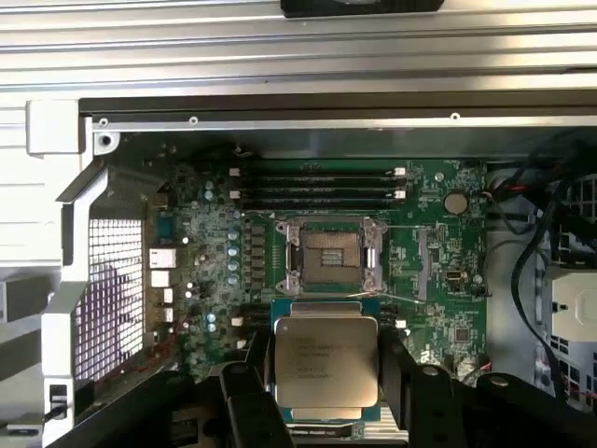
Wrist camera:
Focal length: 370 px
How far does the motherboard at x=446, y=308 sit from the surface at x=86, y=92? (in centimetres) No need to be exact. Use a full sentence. In the real scene, the surface at x=86, y=92 and the motherboard at x=446, y=308 are separated by 42cm, point to point.
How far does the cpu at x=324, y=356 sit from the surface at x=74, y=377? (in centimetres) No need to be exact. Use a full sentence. In the real scene, the surface at x=74, y=377 and the cpu at x=324, y=356 are separated by 16cm, point to point.
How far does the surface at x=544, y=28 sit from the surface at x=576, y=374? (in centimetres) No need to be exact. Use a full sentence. In the real scene, the surface at x=576, y=374 and the surface at x=544, y=28 are separated by 32cm, point to point.
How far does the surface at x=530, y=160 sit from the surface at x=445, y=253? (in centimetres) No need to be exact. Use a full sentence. In the real scene, the surface at x=445, y=253 and the surface at x=530, y=160 are separated by 12cm, point to point.
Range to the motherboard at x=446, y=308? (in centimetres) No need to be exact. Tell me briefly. The camera is separated from the motherboard at x=446, y=308 by 34cm.
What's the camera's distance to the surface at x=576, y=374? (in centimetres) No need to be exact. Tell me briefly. The surface at x=576, y=374 is at a depth of 31cm.
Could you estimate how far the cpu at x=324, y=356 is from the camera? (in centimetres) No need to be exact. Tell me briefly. Measured from the camera, the cpu at x=324, y=356 is 14cm away.
